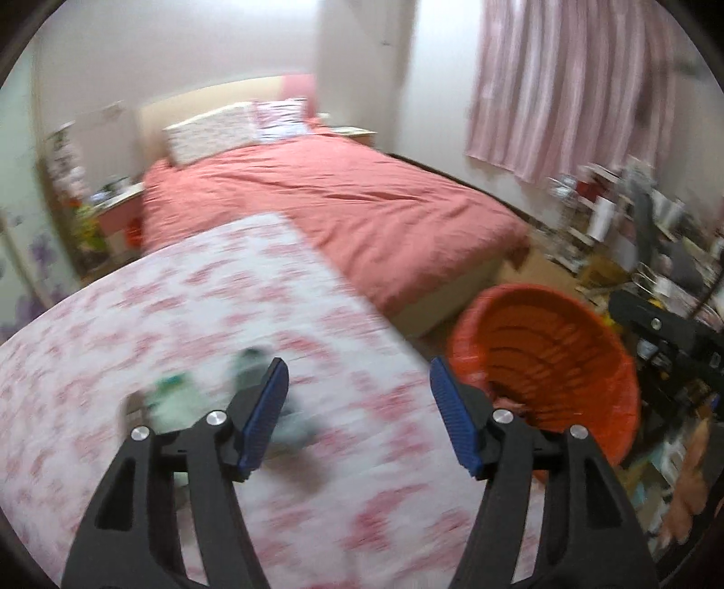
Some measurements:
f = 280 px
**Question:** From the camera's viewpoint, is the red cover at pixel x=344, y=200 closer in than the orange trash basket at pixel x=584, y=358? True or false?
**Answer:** False.

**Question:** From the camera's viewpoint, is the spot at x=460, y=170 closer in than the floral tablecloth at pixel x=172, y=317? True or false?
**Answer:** False.

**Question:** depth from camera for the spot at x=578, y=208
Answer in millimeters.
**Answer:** 1430 mm.

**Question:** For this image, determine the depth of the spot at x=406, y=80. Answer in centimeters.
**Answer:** 231.9 cm.

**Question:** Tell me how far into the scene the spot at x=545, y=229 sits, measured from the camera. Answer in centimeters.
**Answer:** 194.5 cm.

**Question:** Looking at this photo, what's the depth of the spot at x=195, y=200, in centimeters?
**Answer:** 105.3 cm.

